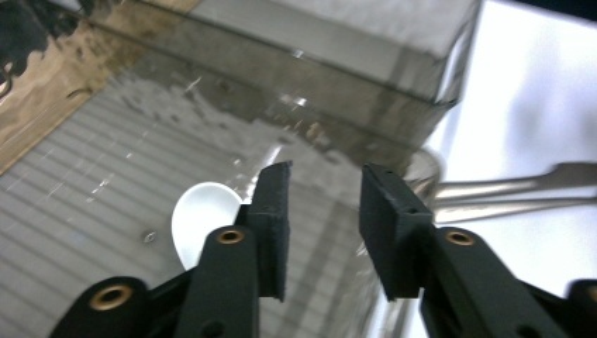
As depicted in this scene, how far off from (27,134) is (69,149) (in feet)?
0.09

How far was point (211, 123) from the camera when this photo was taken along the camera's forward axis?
20.1 cm

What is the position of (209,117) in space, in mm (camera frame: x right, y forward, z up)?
(-57, 196, 33)

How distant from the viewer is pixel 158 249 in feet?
0.59

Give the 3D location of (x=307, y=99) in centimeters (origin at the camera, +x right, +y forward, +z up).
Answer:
(0.5, 18.6, 4.3)

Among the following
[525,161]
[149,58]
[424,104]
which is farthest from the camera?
[525,161]

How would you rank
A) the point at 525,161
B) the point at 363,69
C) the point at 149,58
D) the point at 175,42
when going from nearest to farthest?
the point at 149,58 < the point at 175,42 < the point at 525,161 < the point at 363,69

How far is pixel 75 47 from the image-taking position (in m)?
0.20

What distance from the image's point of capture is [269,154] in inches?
7.83

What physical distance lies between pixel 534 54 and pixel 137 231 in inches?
14.88

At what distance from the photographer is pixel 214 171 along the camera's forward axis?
0.690 feet

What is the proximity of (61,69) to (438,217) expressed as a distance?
0.925 feet

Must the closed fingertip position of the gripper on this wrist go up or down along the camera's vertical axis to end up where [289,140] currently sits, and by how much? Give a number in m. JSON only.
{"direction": "up", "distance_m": 0.024}

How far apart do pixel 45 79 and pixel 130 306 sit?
230 millimetres

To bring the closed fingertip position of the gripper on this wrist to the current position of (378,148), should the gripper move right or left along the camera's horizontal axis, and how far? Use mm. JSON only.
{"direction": "right", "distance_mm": 28}

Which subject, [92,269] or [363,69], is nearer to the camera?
[92,269]

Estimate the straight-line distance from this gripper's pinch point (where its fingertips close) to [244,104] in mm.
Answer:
80

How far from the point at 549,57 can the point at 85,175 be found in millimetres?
414

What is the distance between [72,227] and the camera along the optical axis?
0.18m

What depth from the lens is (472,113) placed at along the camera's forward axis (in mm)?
253

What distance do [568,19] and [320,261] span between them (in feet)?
1.25

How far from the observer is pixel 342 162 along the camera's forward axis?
0.17 m

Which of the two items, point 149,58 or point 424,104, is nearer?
point 424,104

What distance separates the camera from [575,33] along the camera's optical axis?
31.6 centimetres

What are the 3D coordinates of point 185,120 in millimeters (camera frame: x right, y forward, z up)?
(-79, 214, 34)

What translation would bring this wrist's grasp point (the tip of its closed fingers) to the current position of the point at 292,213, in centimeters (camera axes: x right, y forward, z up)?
(-1.4, 8.4, -2.1)

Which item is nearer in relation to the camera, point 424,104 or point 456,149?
point 424,104
